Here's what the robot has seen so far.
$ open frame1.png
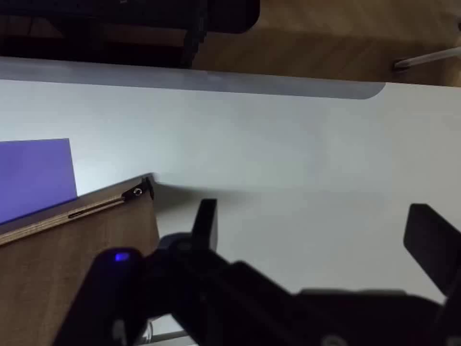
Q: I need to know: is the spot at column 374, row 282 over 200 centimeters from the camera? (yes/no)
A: no
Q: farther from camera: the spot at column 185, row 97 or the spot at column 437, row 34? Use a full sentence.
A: Seen from the camera, of the spot at column 185, row 97 and the spot at column 437, row 34 the further one is the spot at column 437, row 34.
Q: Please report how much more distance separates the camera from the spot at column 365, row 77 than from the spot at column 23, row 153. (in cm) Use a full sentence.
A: Along the optical axis, the spot at column 365, row 77 is offset behind the spot at column 23, row 153 by 93.5 centimeters.
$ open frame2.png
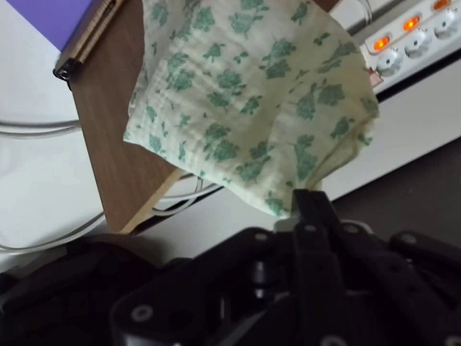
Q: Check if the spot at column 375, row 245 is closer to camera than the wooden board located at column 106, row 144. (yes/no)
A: yes
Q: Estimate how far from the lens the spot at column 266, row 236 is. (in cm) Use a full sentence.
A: Along the camera's viewing axis, the spot at column 266, row 236 is 12.0 centimeters out.
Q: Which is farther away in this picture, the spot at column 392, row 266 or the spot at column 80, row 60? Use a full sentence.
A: Given the spot at column 392, row 266 and the spot at column 80, row 60, the farther one from the lens is the spot at column 80, row 60.
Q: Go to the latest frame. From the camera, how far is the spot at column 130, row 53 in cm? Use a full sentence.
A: The scene depth at the spot at column 130, row 53 is 36.5 centimeters.
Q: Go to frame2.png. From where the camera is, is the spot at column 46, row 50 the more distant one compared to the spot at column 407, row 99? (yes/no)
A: no
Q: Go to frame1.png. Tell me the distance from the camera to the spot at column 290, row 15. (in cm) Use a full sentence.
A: The spot at column 290, row 15 appears at a camera distance of 140.7 centimeters.
